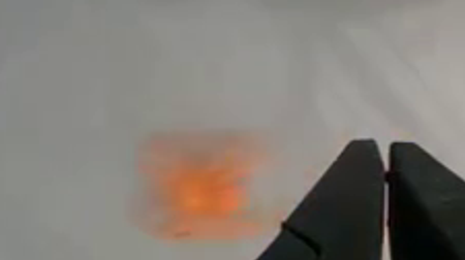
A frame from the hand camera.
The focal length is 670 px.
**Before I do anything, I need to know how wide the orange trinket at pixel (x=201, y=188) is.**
2.4 centimetres

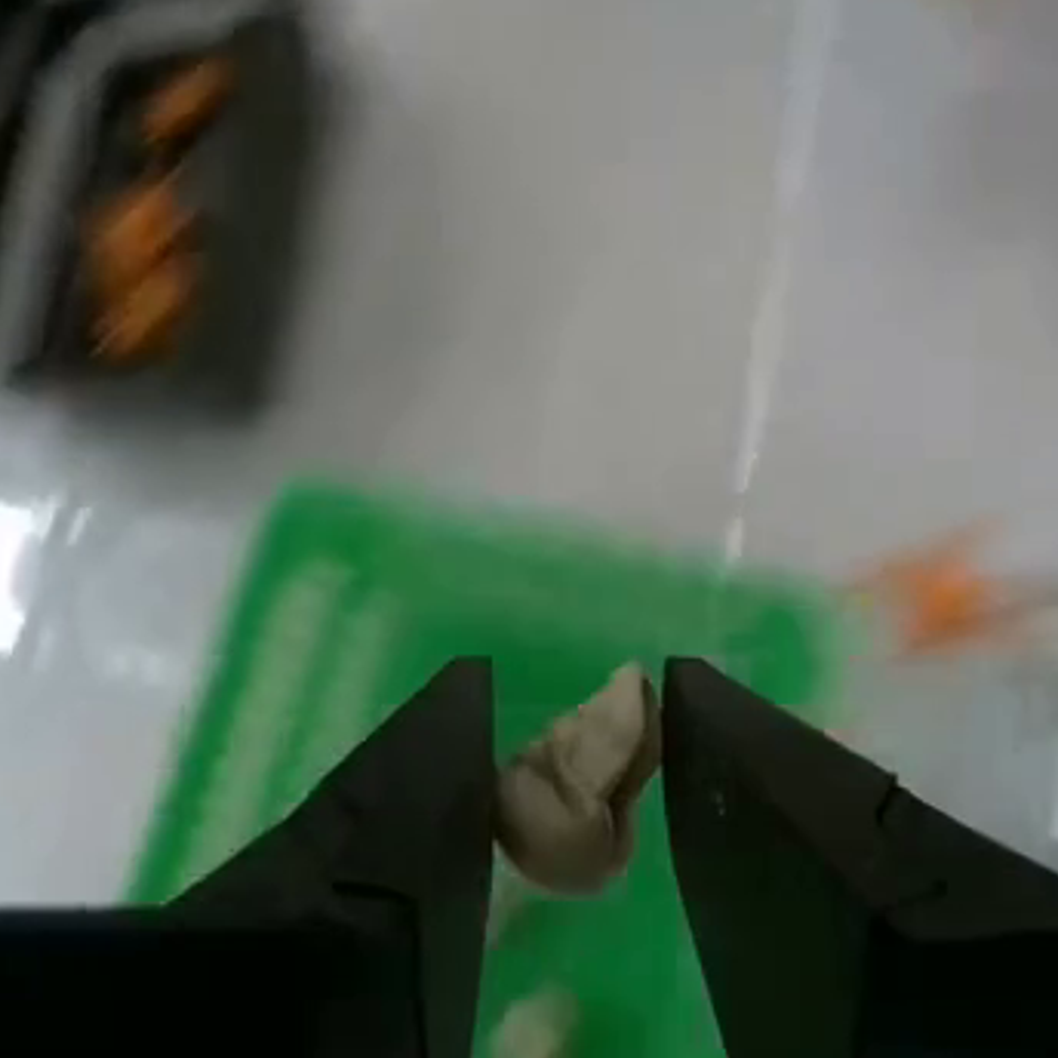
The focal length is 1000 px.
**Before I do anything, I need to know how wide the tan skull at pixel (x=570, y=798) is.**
1.4 centimetres

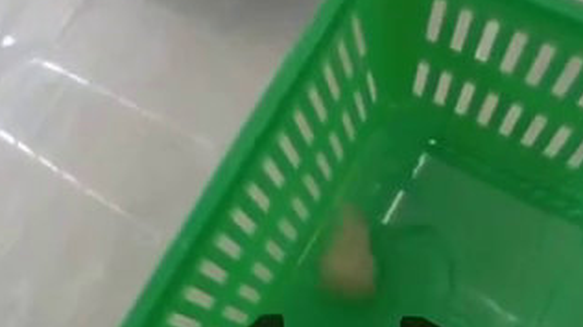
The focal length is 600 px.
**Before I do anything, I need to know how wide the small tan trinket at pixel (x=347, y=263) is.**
1.4 centimetres

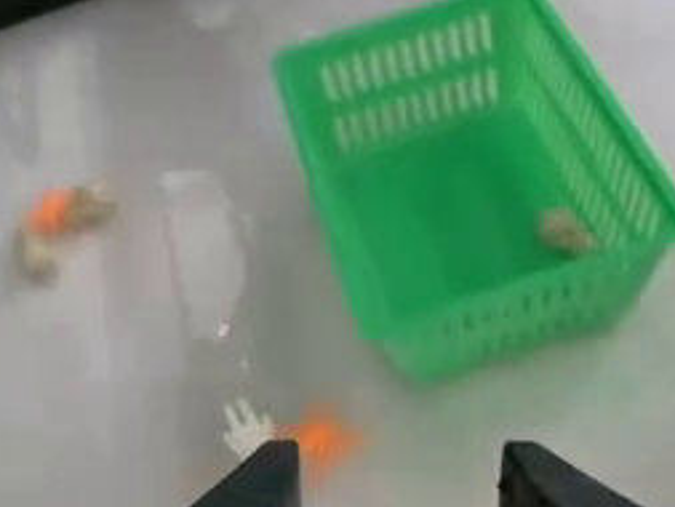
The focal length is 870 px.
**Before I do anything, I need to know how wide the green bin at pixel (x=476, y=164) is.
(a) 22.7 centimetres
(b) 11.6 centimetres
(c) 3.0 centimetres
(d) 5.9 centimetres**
(b) 11.6 centimetres

